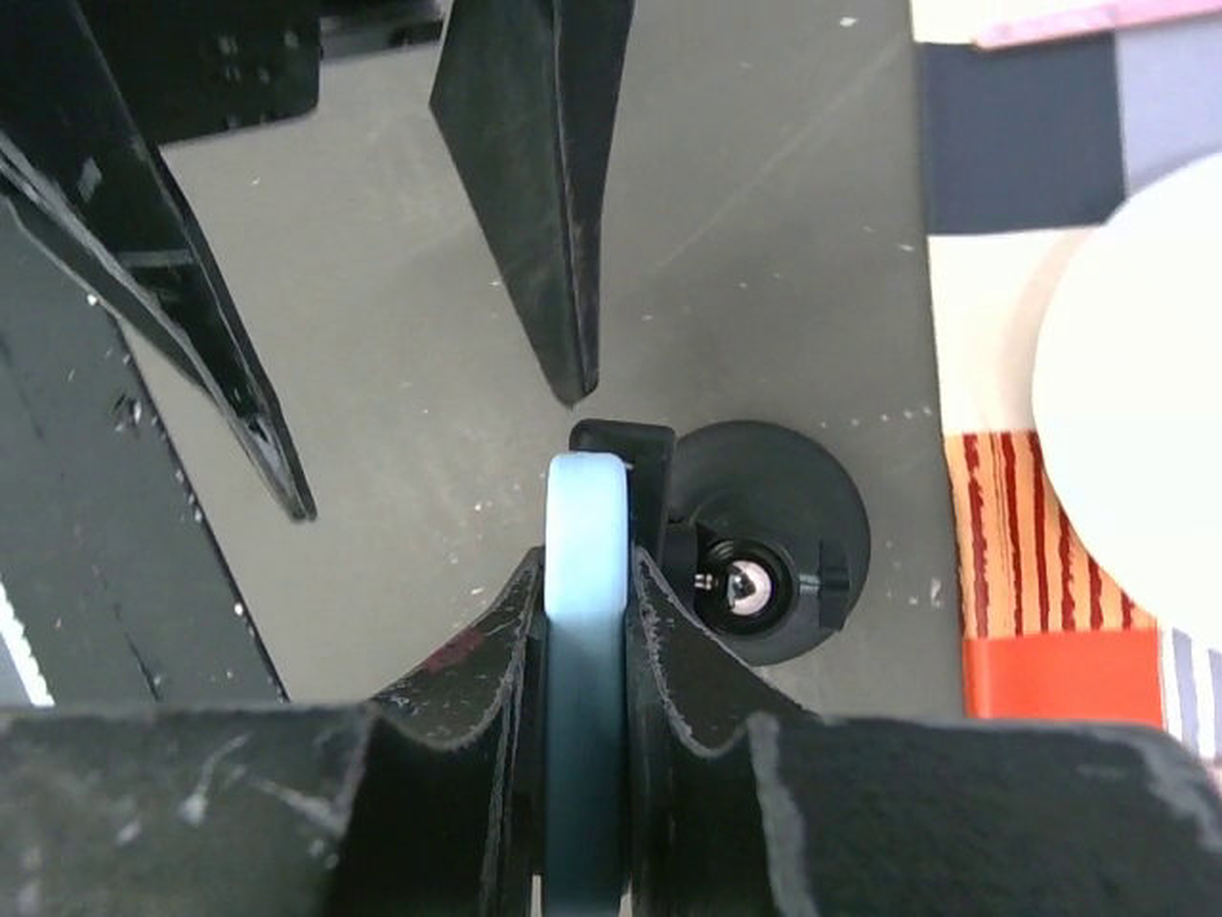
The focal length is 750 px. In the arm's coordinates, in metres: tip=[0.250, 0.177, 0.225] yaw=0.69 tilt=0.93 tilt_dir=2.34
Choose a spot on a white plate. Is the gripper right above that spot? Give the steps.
White plate: at (1127, 390)
Going straight down, the gripper lands at: (592, 566)
Offset right in the picture ≈ 0.209 m
Offset up in the picture ≈ 0.061 m
Picture right, in the arm's axes = (cos(yaw), sin(yaw)) = (cos(0.69), sin(0.69)) = (0.771, 0.637)
Picture up, in the arm's axes = (-sin(yaw), cos(yaw)) = (-0.637, 0.771)
Move = offset right · picture right + offset up · picture up = 0.209 · (0.771, 0.637) + 0.061 · (-0.637, 0.771) = (0.122, 0.180) m
Target = tip + move = (0.250, 0.177) + (0.122, 0.180) = (0.372, 0.357) m
Distance to move = √(0.122² + 0.180²) = 0.217 m
Lined up (within 0.02 m)? 0.217 ≥ 0.02, so no
